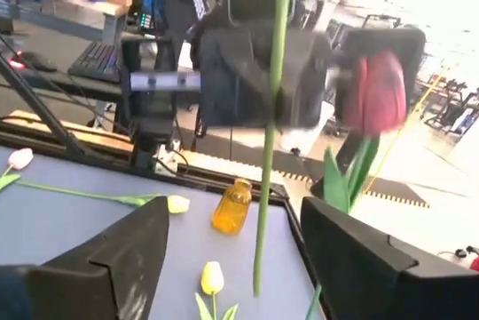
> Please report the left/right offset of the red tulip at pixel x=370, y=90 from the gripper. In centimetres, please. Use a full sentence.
In the left-right direction, the red tulip at pixel x=370, y=90 is displaced from the claw by 8.6 centimetres to the right.
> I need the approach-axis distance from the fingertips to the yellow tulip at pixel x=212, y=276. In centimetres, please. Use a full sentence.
Only counting the approach direction, the yellow tulip at pixel x=212, y=276 is forward of the fingertip plane by 26.0 centimetres.
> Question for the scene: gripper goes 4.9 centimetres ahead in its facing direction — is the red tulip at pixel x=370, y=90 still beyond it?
Yep.
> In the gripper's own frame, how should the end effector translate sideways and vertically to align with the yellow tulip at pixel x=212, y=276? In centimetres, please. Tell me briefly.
Shift 0.7 centimetres to the left and 27.1 centimetres down.
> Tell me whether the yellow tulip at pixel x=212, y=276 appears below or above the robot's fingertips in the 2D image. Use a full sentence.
In the 2D image, the yellow tulip at pixel x=212, y=276 is below the robot's fingertips.
